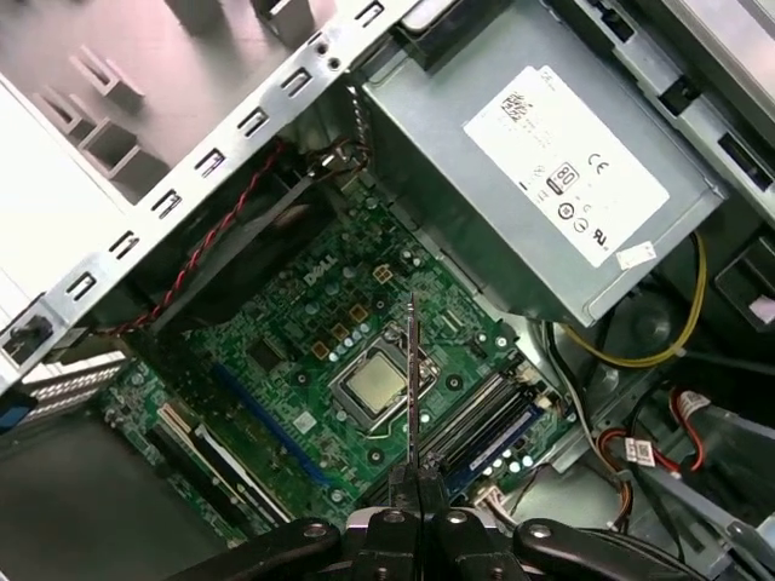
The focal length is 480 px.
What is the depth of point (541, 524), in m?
0.112
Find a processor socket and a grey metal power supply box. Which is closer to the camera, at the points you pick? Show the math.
Processor socket: at (369, 387), depth ≈ 32.9 cm
Grey metal power supply box: at (545, 176), depth ≈ 19.2 cm
Compare the depths: 19.2 < 32.9
Answer: grey metal power supply box
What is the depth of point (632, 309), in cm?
34.5
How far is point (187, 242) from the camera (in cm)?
19.0
